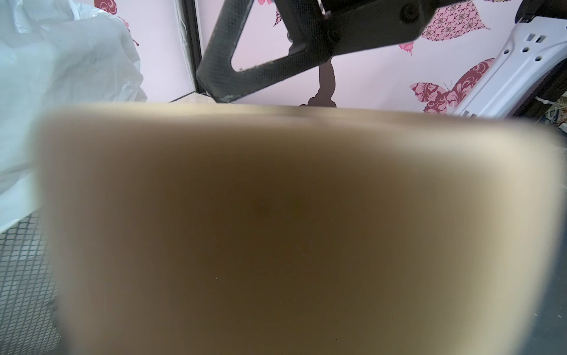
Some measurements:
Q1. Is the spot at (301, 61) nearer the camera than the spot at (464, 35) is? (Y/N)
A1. Y.

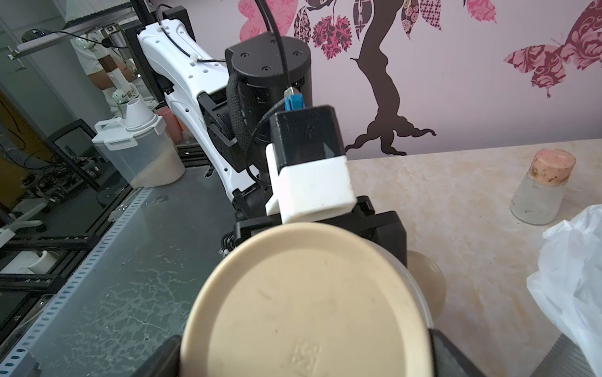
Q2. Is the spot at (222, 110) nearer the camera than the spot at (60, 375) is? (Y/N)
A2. Y.

